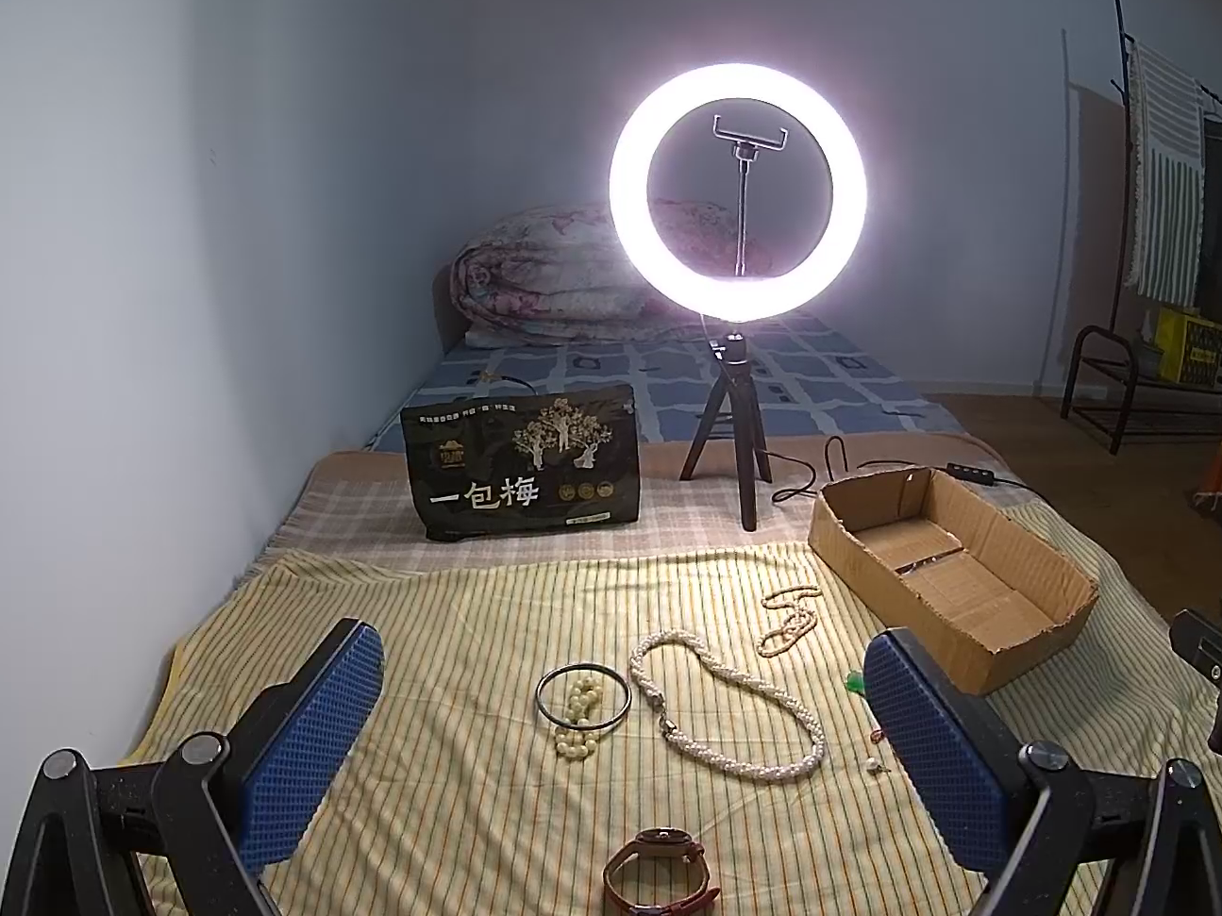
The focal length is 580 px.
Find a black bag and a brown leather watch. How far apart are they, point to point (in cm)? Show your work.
Black bag: at (524, 464), depth: about 58.6 cm
Brown leather watch: at (661, 879), depth: about 27.4 cm
Offset across the image: about 26.8 cm
Depth offset = 58.6 - 27.4 = 31.2 cm
Total distance = sqrt(offset across the image^2 + depth offset^2) = sqrt(26.8^2 + 31.2^2) = 41.1 cm
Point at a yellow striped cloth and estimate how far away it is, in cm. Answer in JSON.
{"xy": [446, 821], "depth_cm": 30.6}
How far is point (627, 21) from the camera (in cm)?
139.1
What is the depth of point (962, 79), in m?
1.435
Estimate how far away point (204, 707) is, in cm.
35.4
